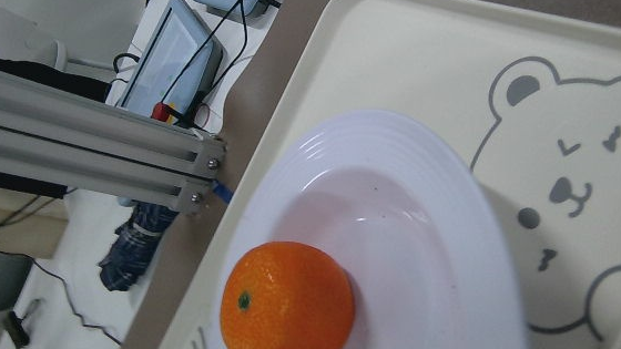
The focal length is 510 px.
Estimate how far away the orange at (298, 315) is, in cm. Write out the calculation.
True size ≈ 5.8 cm
Opposite edges: (224, 291), (348, 332)
Apparent size = √((348 - 224)² + (332 - 291)²) = 131 px
Depth = focal length × true size / apparent size = 510 × 5.8 / 131 = 22.6 cm
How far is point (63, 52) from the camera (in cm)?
197.6
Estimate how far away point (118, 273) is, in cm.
70.3
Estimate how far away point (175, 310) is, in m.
0.429
